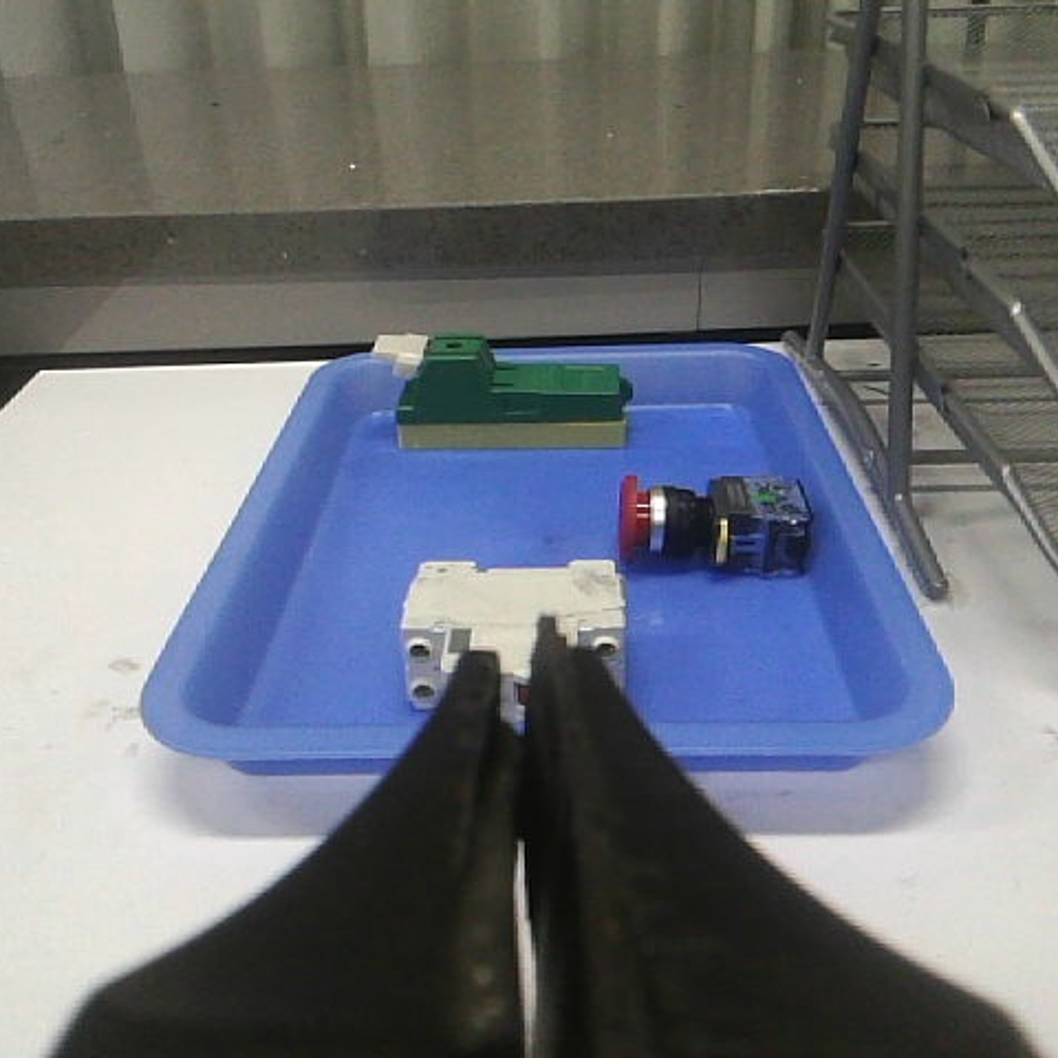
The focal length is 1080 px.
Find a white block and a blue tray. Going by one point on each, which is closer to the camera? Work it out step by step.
White block: pixel (510, 627), depth ≈ 36.6 cm
Blue tray: pixel (265, 552), depth ≈ 44.3 cm
Depths: 36.6 < 44.3
Answer: white block
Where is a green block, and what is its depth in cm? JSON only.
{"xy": [501, 402], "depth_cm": 54.8}
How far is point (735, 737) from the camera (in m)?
0.322
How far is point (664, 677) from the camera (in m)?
0.392
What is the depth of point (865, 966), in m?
0.064
